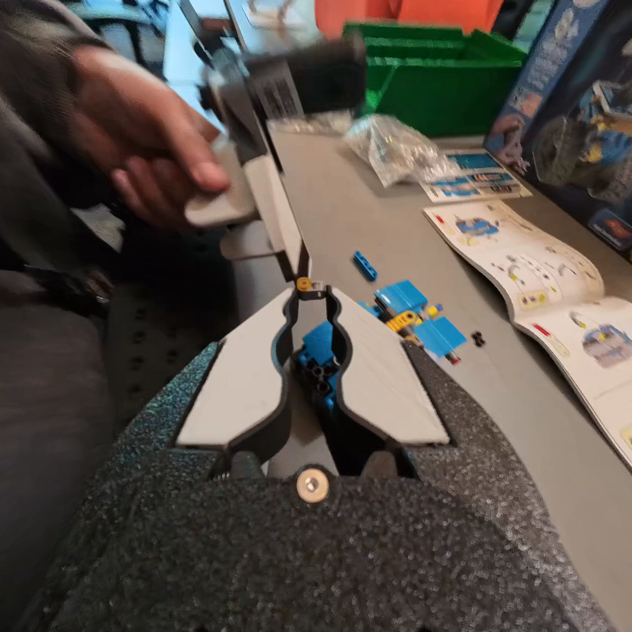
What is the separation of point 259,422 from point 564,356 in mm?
287

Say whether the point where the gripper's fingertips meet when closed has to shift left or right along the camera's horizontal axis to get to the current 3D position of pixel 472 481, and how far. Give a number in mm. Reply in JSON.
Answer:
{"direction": "right", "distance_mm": 34}

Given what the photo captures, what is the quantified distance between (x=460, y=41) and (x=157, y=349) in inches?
30.48

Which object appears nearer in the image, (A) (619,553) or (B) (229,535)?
(B) (229,535)

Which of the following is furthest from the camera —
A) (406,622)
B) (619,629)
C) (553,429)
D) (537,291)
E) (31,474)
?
(537,291)

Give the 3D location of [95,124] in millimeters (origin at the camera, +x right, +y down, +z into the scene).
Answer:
(-145, -126, 174)

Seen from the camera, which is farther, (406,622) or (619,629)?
(619,629)

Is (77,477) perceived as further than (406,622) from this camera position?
Yes

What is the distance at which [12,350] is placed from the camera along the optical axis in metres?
0.125

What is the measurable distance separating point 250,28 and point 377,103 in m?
0.666

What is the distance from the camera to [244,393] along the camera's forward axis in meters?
0.075

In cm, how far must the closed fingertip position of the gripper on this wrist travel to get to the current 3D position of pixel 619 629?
26.2

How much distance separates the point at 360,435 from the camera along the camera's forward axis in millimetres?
69

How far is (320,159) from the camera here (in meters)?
0.400

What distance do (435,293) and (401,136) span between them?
0.781 feet

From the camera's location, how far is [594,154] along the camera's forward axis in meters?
0.331

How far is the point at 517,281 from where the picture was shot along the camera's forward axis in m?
0.271

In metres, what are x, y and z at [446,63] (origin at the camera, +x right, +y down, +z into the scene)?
(0.183, -0.353, 0.371)

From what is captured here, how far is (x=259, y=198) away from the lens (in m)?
0.139

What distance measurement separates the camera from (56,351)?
144mm

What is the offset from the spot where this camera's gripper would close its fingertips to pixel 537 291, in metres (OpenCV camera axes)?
(0.225, -0.010, 0.117)

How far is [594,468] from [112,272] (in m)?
0.415

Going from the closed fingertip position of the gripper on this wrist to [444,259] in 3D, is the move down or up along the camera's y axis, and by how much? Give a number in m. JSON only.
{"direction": "up", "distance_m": 0.050}

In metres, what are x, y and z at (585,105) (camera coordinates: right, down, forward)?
(0.332, -0.259, 0.327)

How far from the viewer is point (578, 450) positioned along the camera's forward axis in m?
0.204

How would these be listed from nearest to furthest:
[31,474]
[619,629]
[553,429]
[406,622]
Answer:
1. [406,622]
2. [31,474]
3. [619,629]
4. [553,429]

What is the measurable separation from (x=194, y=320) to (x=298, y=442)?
12.3cm
